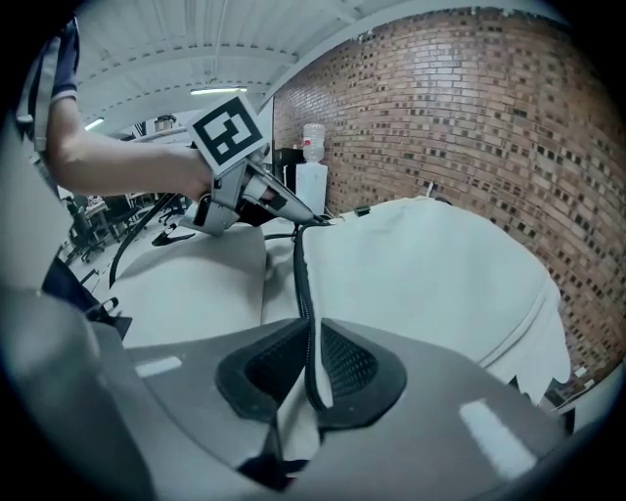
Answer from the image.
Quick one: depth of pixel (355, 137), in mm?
Around 1284 mm.
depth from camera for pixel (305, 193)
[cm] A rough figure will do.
Around 168 cm.
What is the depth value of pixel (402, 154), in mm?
Around 983 mm.
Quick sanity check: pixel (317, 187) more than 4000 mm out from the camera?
No.
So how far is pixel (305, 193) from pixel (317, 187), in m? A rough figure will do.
Around 0.16 m.
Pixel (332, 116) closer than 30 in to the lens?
No.
